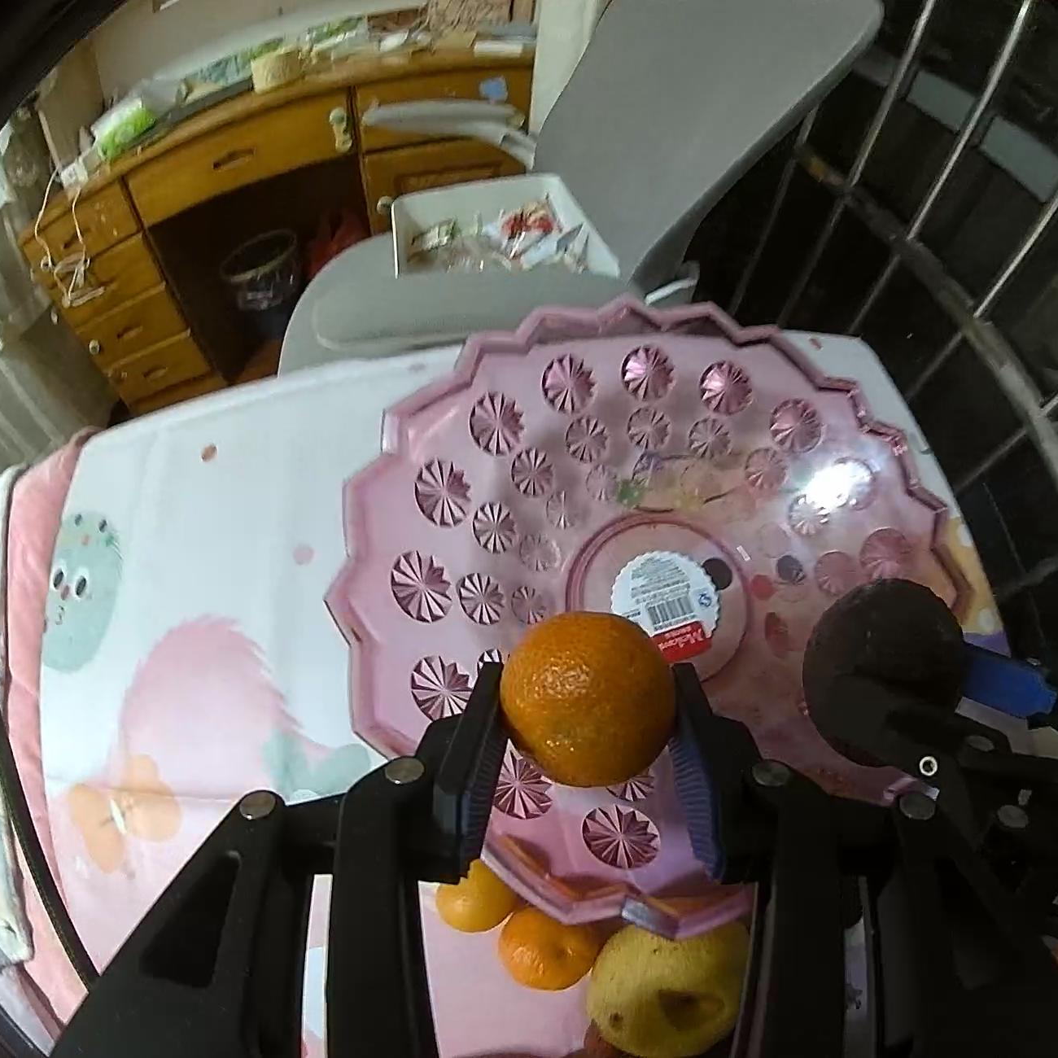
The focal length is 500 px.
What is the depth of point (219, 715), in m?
0.194
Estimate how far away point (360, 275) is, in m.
0.591
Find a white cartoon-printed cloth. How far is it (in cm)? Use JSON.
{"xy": [201, 505], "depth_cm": 23.6}
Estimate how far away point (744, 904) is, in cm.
12.2
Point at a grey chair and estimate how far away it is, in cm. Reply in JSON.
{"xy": [664, 155], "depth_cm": 34.6}
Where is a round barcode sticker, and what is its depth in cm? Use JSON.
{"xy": [664, 589], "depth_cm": 24.1}
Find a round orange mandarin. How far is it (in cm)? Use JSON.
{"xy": [587, 695], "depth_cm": 9.1}
